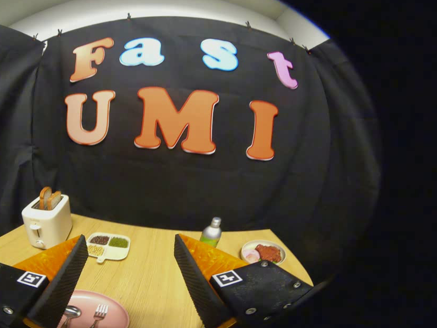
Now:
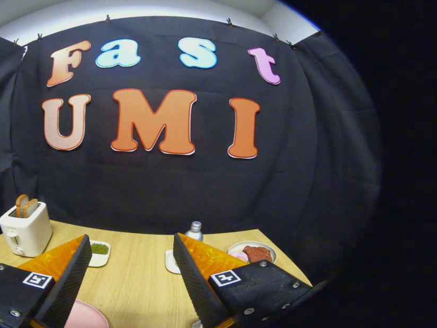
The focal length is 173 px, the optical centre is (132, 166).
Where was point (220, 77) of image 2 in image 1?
[241, 79]
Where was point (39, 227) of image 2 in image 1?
[62, 220]
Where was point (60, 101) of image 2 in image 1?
[84, 97]
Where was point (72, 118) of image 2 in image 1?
[96, 114]
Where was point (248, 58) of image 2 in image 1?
[267, 62]
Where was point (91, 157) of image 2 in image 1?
[113, 153]
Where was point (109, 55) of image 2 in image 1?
[133, 53]
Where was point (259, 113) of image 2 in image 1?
[277, 117]
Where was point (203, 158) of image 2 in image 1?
[223, 158]
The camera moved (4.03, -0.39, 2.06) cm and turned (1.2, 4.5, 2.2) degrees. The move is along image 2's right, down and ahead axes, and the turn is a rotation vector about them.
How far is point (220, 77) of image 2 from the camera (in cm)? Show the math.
In image 1: (241, 79)
Lens distortion: too large to triangulate
Depth by eye ≈ 61.5 cm
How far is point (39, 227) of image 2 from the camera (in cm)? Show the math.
In image 1: (62, 220)
Lens distortion: too large to triangulate
Depth by eye ≈ 51.4 cm
